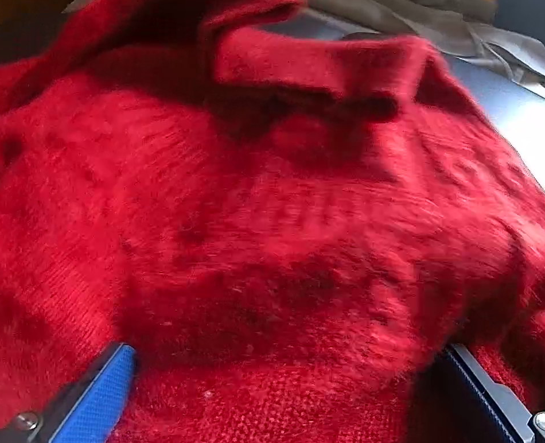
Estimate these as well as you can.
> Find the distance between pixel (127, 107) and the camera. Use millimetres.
156 millimetres.
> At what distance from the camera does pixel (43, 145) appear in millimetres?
131 millimetres.
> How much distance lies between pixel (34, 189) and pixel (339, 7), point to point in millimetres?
590 millimetres.
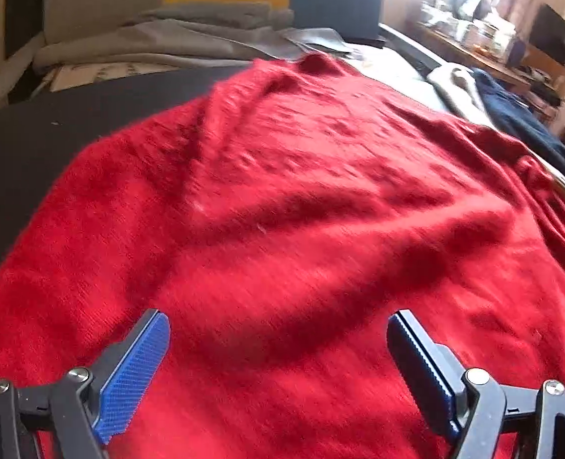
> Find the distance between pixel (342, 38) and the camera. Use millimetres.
850 millimetres.
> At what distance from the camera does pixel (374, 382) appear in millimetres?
144 millimetres.
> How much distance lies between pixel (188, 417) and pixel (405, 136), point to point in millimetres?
321 millimetres.
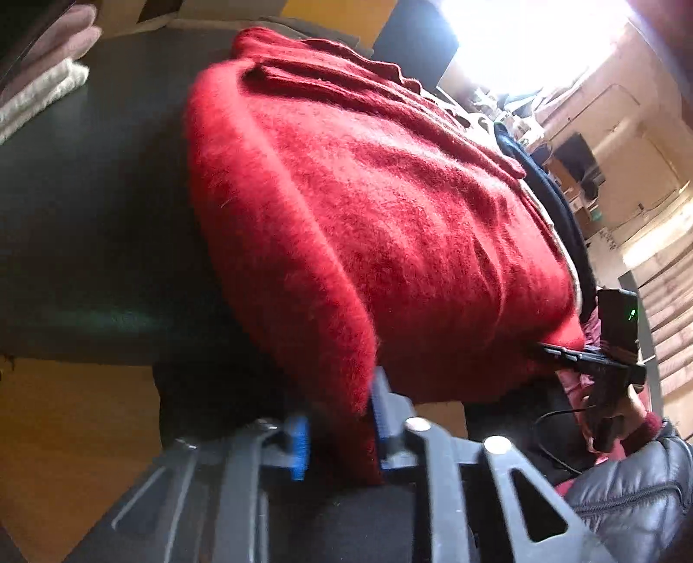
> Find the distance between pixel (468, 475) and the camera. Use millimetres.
63 millimetres.
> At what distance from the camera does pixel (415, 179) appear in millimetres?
162 millimetres.
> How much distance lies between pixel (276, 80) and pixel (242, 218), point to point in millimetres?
155 millimetres.
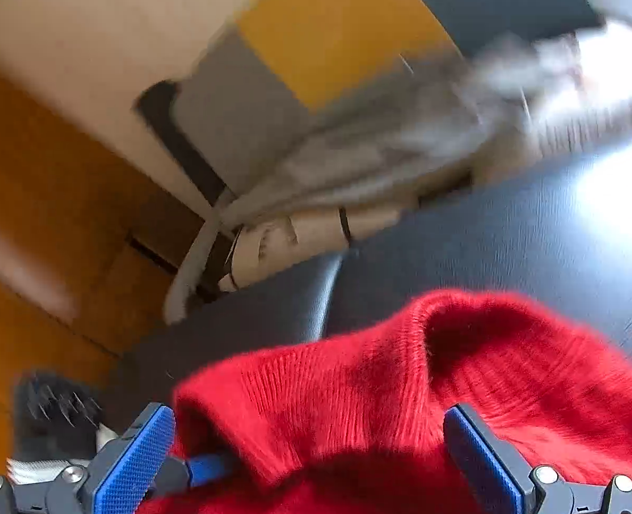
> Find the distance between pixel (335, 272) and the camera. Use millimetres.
299 millimetres.
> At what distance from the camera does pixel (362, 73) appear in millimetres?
633 millimetres.
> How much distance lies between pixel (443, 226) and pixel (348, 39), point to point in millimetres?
582 millimetres.
